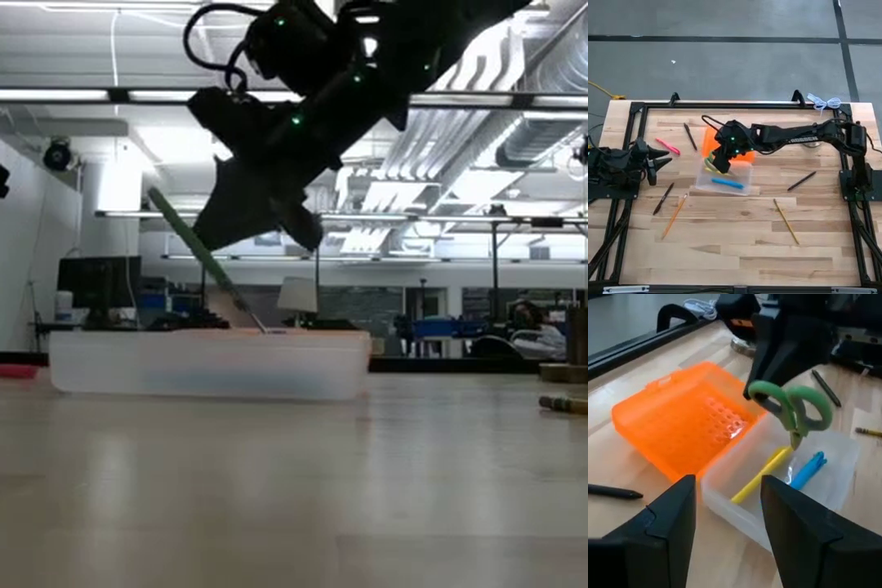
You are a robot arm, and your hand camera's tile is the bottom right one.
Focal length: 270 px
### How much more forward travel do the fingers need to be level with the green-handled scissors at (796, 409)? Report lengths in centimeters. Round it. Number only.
13

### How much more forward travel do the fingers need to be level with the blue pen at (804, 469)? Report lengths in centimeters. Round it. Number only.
22

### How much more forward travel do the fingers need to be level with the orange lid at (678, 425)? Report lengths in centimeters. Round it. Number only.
26

